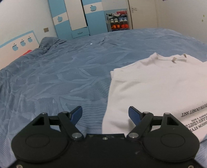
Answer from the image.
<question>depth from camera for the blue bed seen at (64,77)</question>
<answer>Around 0.441 m.</answer>
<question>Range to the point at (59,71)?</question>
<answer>Maybe 0.510 m.</answer>
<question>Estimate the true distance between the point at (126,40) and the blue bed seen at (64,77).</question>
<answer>Straight line: 0.592 m.</answer>
